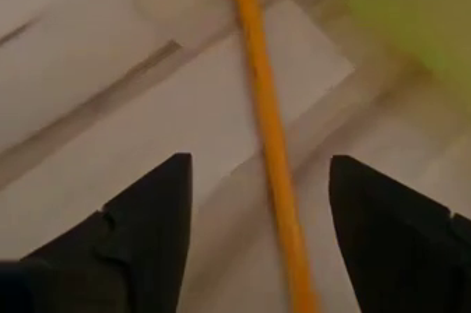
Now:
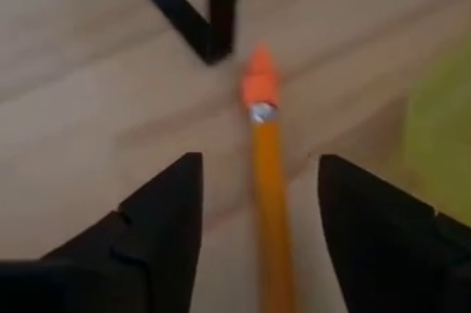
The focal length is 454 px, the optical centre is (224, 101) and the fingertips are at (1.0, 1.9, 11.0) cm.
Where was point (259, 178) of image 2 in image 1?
[242, 12]
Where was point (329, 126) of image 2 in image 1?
out of view
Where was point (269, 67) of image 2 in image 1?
out of view
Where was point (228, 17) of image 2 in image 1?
out of view
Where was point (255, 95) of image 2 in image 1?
out of view
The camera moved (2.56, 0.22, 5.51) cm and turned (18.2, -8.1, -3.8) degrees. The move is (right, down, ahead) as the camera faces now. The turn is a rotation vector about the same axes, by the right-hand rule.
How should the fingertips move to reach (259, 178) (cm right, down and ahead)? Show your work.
Same point in image 1: (242, 12)
Lens distortion: small
Without the rotation = (242, 12) rotated by (-18.2, 8.1, 3.8) degrees = (308, 161)
Disparity in x = 308 - 259 = 49 px
Pixels from centre = 308 - 224 = 84 px
Depth = (focal length * move right - pixels from centre * move ahead) / disparity = (454 * 2.56 - 84 * 5.51) / 49 = (1162.24 - 462.84) / 49 = 699.4 / 49 = 14.3 cm
Right of the camera = (x - centre x) * depth / focal length = (259 - 224) * 14.3 / 454 = 1.1 cm
Down from the camera = (y - centre y) * depth / focal length = (178 - 101) * 14.3 / 454 = 2.4 cm
Offset = (right, down, depth) - fingertips = (1.1, 2.4, 14.3) - (1.0, 1.9, 11.0) = (0.1, 0.5, 3.3) cm
Is that point where the fingertips would close? no
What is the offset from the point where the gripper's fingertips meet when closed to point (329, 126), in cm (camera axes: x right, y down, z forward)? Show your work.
Same point in image 1: out of view, so can't triangulate
Depth ~ 15.5 cm
Right of the camera = (x - centre x) * depth / focal length = (329 - 224) * 15.5 / 454 = 3.6 cm
Down from the camera = (y - centre y) * depth / focal length = (126 - 101) * 15.5 / 454 = 0.9 cm
Offset = (right, down, depth) - fingertips = (3.6, 0.9, 15.5) - (1.0, 1.9, 11.0) = (2.6, -1.0, 4.5) cm
Is that point where the fingertips would close? no
